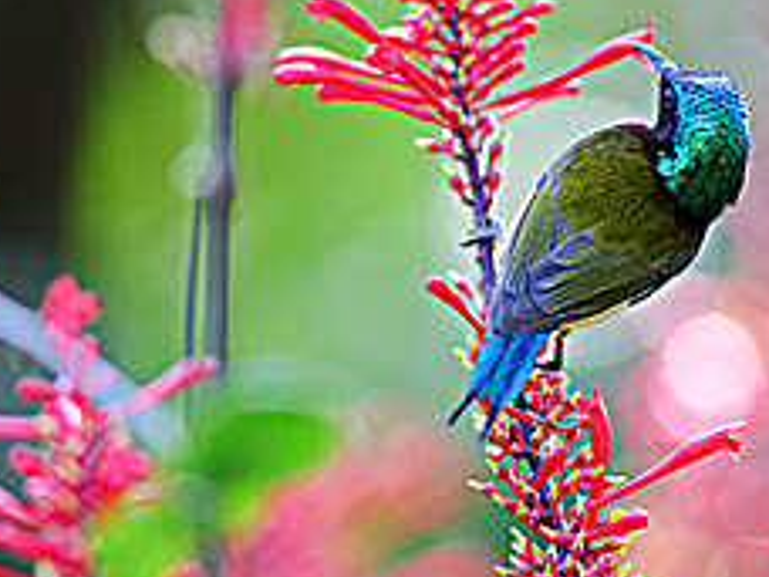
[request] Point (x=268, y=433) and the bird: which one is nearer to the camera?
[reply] point (x=268, y=433)
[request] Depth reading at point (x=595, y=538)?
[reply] about 21.2 inches
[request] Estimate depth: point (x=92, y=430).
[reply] about 21.8 inches
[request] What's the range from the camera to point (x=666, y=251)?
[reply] about 23.8 inches
